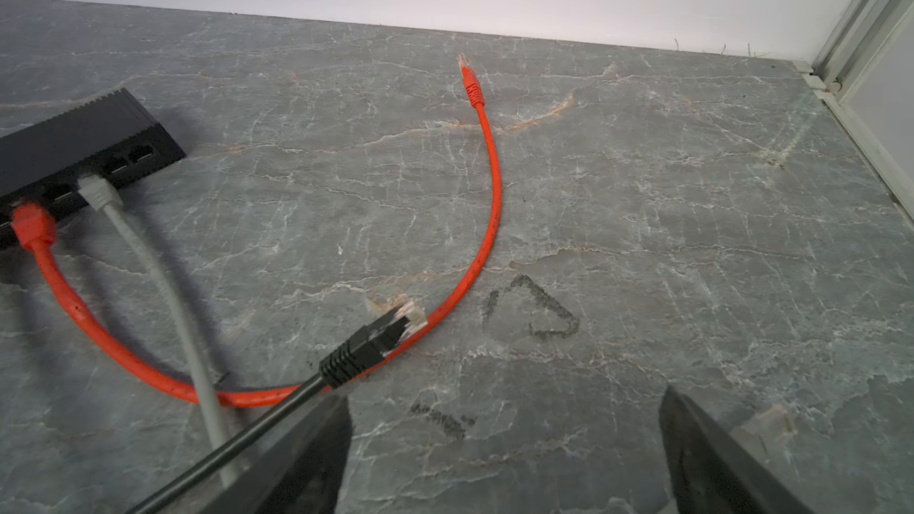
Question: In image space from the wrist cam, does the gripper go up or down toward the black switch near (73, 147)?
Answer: up

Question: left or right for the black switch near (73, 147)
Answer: left

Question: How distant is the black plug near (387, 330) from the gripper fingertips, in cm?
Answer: 6.7 cm

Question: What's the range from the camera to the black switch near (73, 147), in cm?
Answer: 22.7 cm

